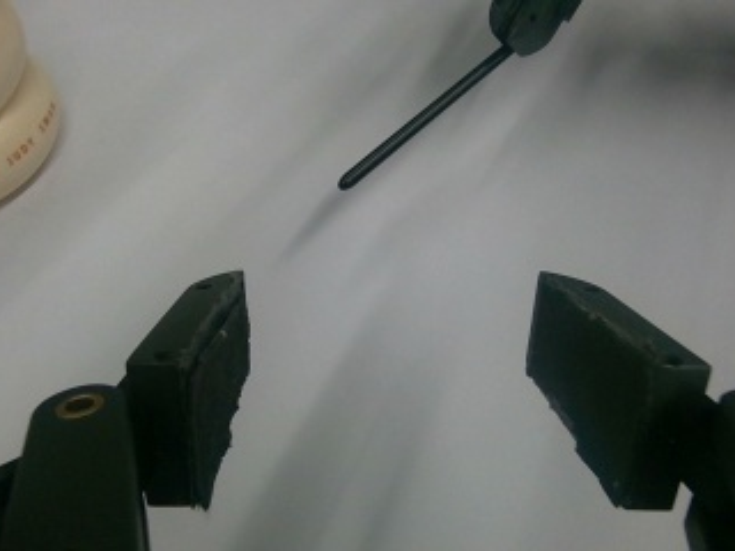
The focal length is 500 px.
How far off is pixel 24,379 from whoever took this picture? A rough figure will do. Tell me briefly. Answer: It's about 0.17m away.
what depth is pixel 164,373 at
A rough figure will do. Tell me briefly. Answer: That's 0.07m.
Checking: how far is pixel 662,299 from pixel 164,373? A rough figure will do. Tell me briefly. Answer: 0.22m
